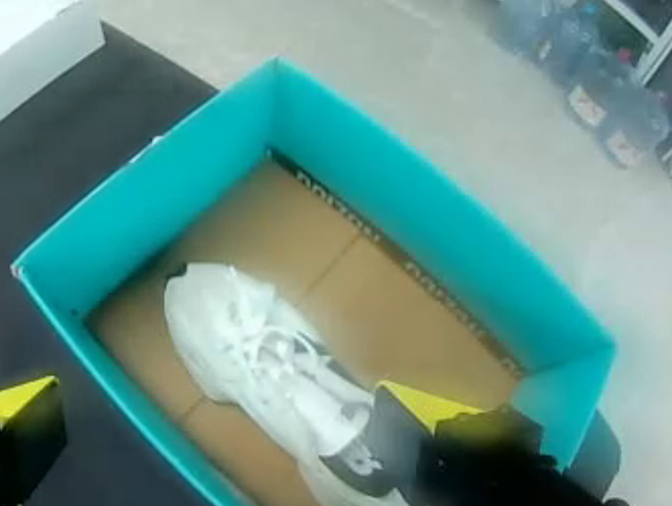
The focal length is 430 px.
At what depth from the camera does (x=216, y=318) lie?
323 millimetres

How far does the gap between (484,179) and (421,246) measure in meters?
1.324

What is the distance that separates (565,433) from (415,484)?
264 millimetres

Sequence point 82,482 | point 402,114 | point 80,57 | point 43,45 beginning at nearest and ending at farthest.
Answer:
point 82,482 < point 43,45 < point 80,57 < point 402,114

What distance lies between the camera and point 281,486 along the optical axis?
34.9 centimetres

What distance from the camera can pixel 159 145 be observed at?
0.296m

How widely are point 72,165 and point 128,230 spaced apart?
0.182 meters

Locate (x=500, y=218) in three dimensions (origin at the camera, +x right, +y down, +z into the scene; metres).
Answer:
(0.639, -0.121, 1.558)

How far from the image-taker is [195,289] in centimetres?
34.2

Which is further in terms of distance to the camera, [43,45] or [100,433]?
[43,45]

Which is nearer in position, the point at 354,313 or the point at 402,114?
the point at 354,313

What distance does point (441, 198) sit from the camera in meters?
0.353

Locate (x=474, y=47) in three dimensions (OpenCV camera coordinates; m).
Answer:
(0.777, -1.025, 1.979)

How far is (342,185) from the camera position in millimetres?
441

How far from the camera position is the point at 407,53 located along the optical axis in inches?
72.00

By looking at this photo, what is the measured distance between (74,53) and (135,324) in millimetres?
406

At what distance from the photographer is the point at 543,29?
1.864m

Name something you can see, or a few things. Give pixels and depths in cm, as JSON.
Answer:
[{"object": "shoebox", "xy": [155, 198], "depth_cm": 33.7}]
